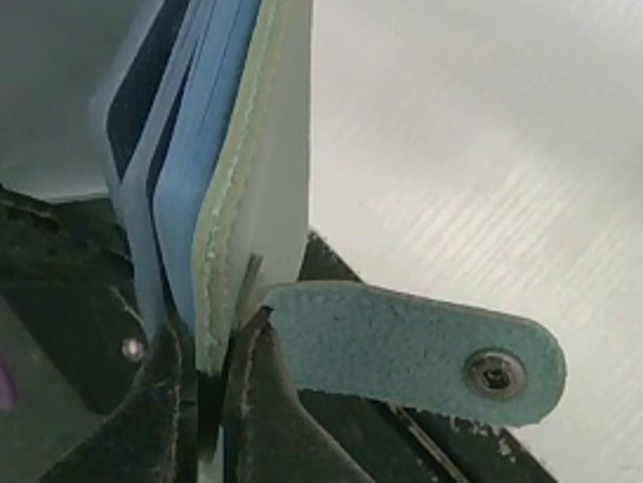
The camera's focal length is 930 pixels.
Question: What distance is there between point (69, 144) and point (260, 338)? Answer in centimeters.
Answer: roughly 7.1 cm

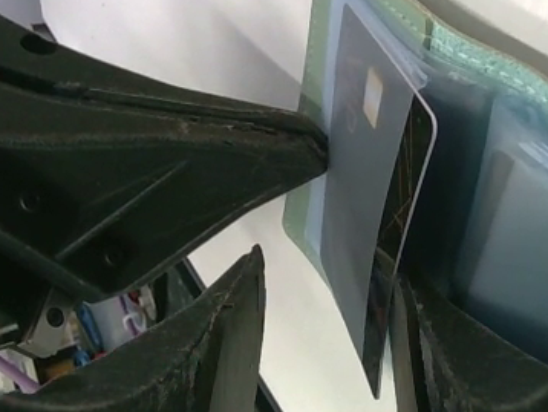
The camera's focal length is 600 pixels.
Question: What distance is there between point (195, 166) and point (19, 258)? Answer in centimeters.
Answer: roughly 5.8 cm

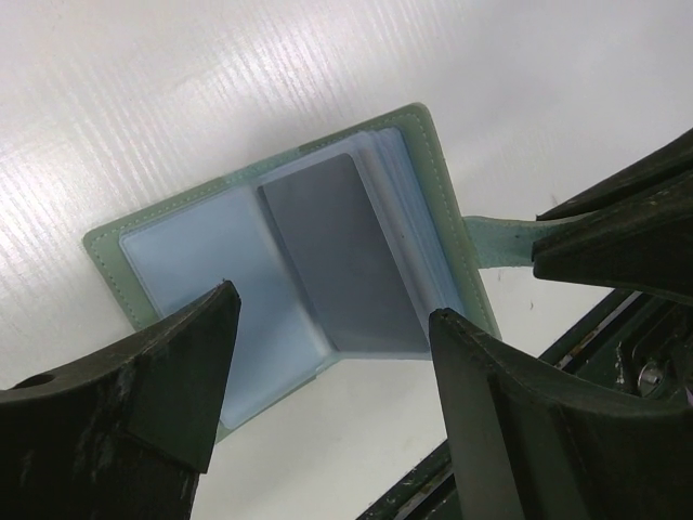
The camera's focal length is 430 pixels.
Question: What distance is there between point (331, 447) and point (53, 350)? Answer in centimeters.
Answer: roughly 13.5 cm

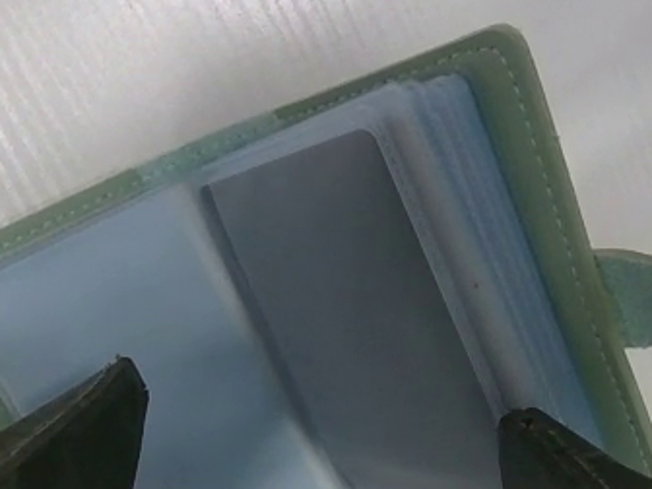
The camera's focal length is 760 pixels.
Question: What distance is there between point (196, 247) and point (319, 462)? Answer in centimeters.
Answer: roughly 6.4 cm

